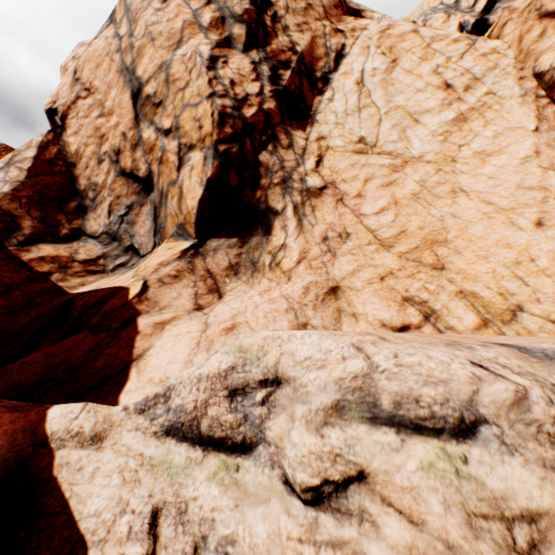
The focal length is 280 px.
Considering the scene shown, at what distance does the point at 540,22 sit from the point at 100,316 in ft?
71.9

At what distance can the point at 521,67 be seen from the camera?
466 inches

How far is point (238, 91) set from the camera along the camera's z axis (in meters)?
11.4

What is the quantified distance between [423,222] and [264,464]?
8.45 m

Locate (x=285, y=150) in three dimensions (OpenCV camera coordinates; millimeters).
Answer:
(335, -5161, 11273)

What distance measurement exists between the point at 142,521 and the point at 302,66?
16493mm

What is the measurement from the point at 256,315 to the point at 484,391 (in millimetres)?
5548

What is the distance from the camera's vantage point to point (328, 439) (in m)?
3.21

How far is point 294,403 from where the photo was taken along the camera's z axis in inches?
153

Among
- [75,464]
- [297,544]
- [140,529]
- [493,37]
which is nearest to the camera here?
[297,544]

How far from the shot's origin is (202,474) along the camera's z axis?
398 cm

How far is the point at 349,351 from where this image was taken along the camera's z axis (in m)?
3.85

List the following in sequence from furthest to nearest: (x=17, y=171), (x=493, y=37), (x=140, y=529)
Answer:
(x=493, y=37) > (x=17, y=171) > (x=140, y=529)

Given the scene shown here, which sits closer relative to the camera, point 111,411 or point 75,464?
point 75,464

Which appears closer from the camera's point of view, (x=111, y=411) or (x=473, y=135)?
(x=111, y=411)

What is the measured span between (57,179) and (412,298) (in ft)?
56.8

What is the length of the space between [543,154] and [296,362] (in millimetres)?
11341

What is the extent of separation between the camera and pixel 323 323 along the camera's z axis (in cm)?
782

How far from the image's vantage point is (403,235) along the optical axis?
29.2ft

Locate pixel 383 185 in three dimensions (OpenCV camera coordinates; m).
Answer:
(3.93, -3.42, 10.27)

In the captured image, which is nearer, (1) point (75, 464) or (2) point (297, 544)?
(2) point (297, 544)

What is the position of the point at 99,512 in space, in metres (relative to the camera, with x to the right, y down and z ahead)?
(-2.21, 2.92, 3.45)

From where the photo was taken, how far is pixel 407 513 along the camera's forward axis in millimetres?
2584
